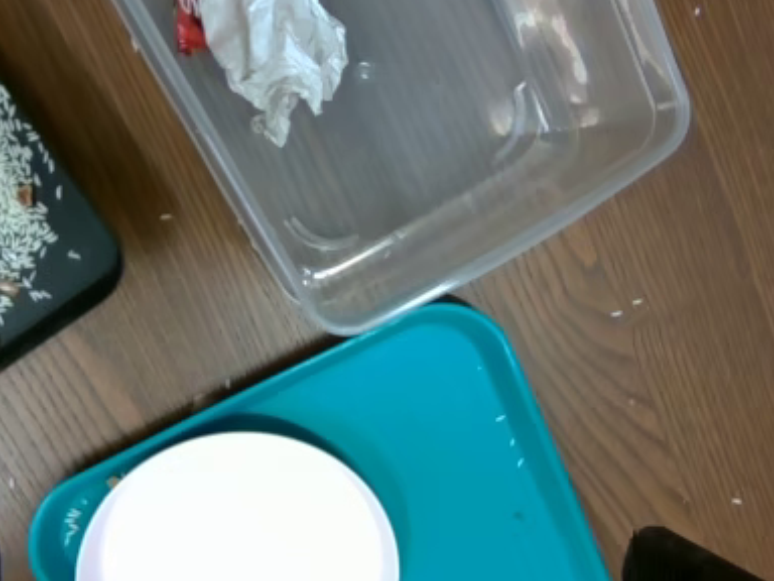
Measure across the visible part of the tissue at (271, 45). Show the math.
Actual size ≈ 6.3 cm
Edge pixels: (215, 56), (343, 31)
Size in the image = √((343 - 215)² + (56 - 31)²) = 130 px
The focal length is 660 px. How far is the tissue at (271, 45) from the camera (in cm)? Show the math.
Depth = focal length · actual size / size in the image = 660 · 6.3 / 130 = 32.0 cm
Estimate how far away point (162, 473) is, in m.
0.371
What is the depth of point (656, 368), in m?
0.411
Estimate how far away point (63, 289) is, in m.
0.353
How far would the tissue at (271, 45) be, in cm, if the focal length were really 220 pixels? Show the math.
Depth = focal length · actual size / size in the image = 220 · 6.3 / 130 = 10.7 cm
